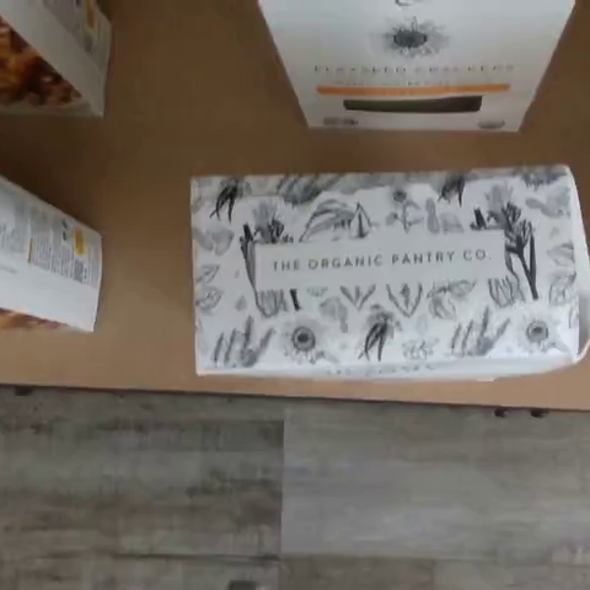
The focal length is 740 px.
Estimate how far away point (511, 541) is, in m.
0.462
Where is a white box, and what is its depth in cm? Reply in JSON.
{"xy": [371, 64], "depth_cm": 33.6}
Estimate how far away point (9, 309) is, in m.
0.333
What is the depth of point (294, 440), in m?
0.485
